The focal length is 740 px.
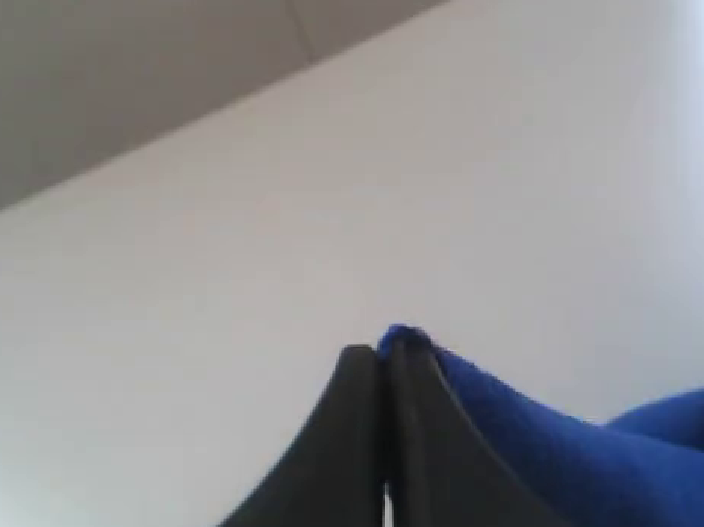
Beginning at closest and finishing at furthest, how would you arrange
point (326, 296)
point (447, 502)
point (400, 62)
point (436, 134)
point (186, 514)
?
1. point (447, 502)
2. point (186, 514)
3. point (326, 296)
4. point (436, 134)
5. point (400, 62)

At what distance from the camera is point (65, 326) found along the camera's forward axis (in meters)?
0.535

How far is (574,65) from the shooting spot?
1.940 ft

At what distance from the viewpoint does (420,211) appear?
517mm

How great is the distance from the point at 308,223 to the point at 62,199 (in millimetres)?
256

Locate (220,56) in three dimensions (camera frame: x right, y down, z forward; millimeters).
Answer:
(-141, -221, 787)

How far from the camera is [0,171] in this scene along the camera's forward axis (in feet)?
2.461

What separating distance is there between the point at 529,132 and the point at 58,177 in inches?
19.53

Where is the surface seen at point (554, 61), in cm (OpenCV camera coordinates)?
(16.9, -16.8, 60.5)

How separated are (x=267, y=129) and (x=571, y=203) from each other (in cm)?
29.0

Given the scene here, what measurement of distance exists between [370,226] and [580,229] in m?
0.143

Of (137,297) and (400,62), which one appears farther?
(400,62)

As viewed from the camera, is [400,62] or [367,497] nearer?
[367,497]

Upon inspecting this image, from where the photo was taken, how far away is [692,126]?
0.500m

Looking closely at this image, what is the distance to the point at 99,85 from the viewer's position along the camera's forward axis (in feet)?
2.435

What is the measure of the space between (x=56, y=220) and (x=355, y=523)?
622mm

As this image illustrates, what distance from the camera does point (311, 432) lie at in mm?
89

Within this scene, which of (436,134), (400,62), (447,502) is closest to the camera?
(447,502)

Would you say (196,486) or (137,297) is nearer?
(196,486)

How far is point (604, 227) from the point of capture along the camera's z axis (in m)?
0.456

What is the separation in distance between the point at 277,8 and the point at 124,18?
16.0cm

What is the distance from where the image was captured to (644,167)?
0.484 m

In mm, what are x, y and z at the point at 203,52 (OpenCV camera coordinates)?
(-156, -222, 774)
